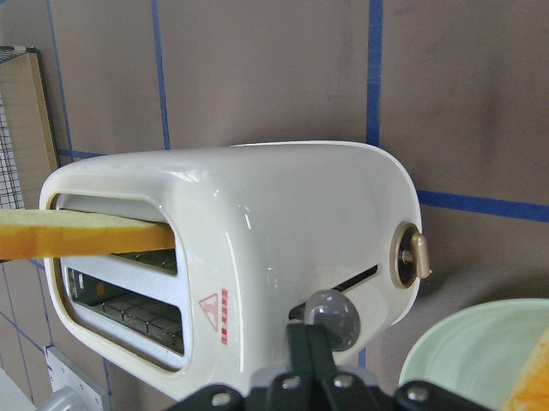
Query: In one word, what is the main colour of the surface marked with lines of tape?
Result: Brown
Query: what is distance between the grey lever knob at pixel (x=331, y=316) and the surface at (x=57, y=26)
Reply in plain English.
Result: Around 58 centimeters.
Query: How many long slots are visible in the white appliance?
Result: Two slots
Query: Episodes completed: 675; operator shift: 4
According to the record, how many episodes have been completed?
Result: 675 episodes
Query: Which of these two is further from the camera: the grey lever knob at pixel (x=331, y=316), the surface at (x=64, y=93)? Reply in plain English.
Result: The more distant is the surface at (x=64, y=93).
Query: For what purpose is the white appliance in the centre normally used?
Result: It is normally used for toasting slices of bread.
